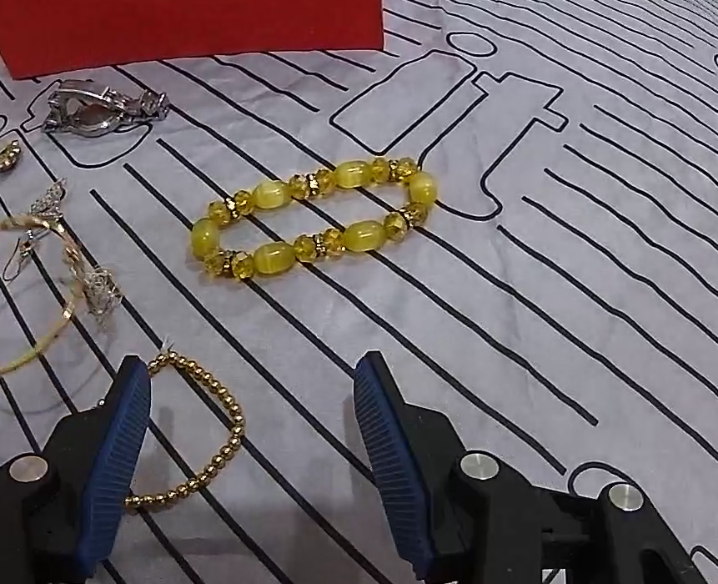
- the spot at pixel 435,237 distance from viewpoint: 18cm
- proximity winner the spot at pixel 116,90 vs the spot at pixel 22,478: the spot at pixel 22,478
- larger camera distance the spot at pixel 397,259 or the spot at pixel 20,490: the spot at pixel 397,259
